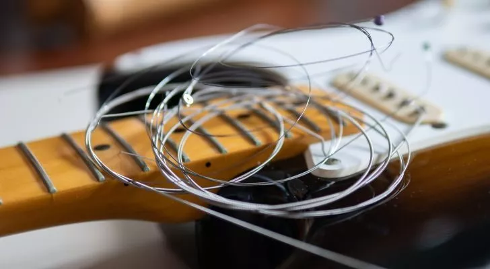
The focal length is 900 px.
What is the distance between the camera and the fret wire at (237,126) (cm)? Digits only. 51
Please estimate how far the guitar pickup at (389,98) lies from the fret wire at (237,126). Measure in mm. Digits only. 112
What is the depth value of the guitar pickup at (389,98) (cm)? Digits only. 57
